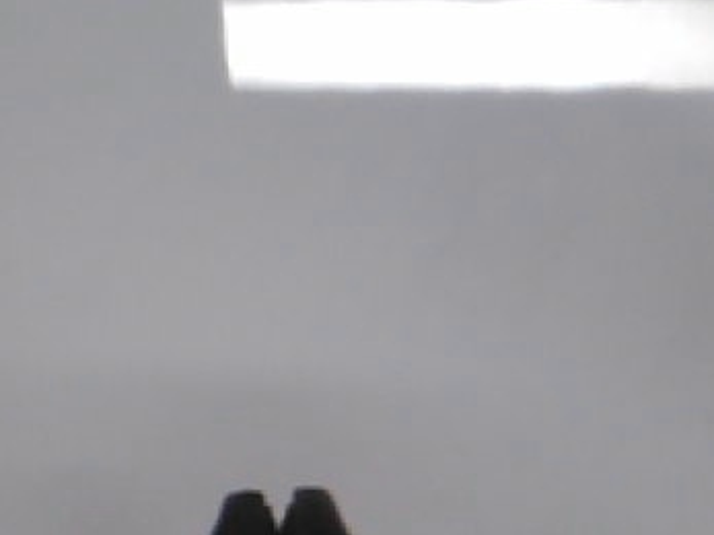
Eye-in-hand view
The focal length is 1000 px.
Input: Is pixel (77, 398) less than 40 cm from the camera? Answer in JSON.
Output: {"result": true}
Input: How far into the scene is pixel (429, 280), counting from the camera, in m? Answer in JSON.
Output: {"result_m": 0.194}
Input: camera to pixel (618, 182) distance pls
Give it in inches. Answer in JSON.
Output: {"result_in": 7.8}
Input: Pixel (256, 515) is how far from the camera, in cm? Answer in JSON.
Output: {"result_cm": 10.9}
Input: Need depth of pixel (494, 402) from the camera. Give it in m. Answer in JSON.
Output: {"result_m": 0.188}
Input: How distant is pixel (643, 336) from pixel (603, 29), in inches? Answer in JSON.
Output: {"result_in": 2.4}
